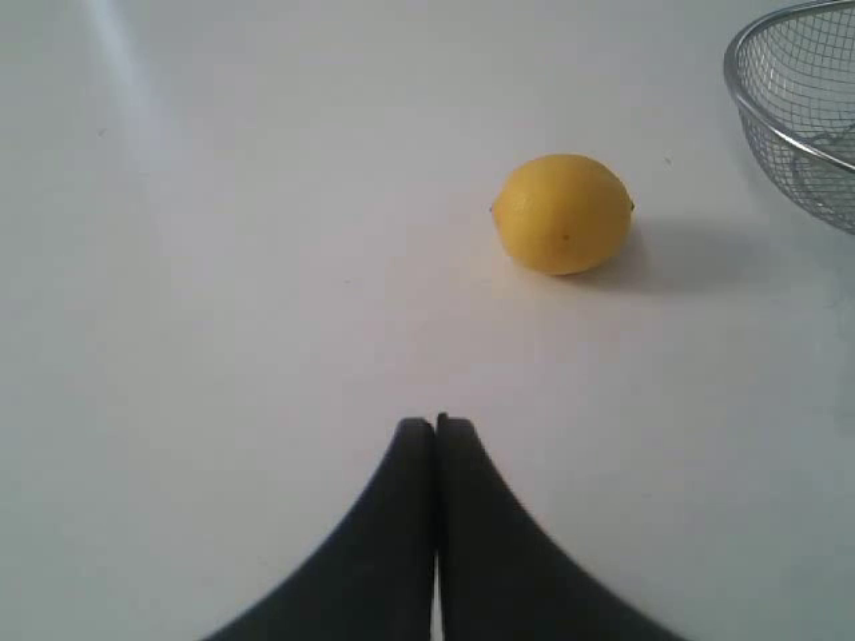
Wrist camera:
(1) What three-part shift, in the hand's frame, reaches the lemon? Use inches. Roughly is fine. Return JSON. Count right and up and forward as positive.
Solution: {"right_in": 2, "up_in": 0, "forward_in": 7}
